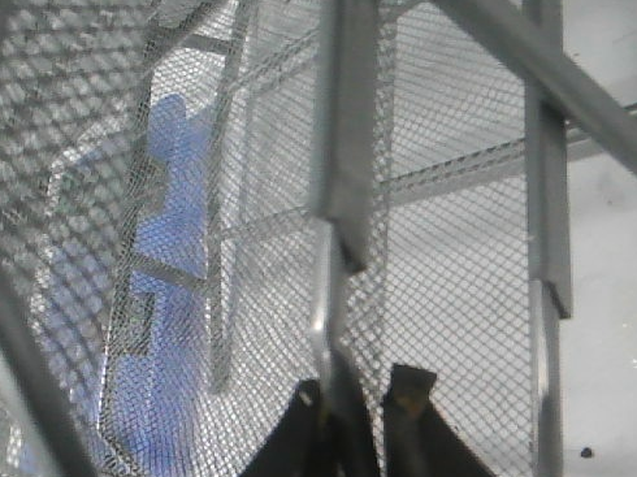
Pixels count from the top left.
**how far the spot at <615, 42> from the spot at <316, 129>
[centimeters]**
15.8 centimeters.

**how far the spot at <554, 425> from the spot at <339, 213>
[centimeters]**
7.3 centimeters.

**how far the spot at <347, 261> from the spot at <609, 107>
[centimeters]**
8.2 centimeters.

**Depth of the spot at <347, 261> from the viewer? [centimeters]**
10.3 centimeters.

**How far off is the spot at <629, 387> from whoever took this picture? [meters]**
0.192 meters.

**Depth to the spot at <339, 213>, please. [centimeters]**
10.3 centimeters.

